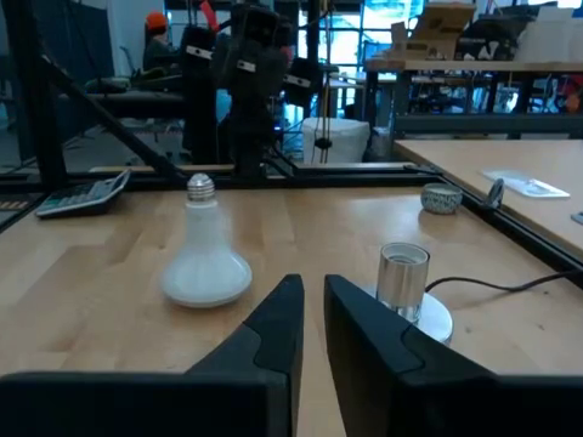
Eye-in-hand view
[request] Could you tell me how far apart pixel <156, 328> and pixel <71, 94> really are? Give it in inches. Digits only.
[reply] 19.3
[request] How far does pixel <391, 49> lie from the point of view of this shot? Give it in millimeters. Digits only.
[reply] 2223
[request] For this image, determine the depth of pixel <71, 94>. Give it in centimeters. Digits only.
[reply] 64.6
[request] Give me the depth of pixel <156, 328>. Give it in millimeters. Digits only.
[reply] 357
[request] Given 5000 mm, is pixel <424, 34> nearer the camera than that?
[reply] Yes.
